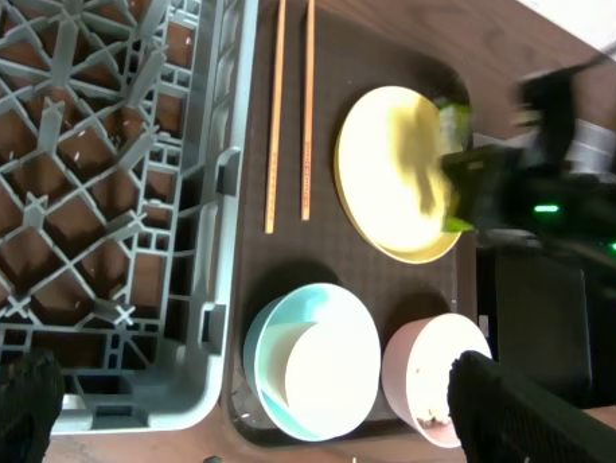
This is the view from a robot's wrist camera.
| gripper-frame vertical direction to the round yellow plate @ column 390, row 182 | down |
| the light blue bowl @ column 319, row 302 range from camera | 35.0 centimeters |
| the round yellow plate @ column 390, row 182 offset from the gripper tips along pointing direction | 36.5 centimeters |
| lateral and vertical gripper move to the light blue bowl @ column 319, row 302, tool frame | 5.6 centimeters to the right / 14.0 centimeters down |
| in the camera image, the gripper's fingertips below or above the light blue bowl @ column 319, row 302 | below |
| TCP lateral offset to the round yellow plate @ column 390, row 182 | 15.0 centimeters to the right |
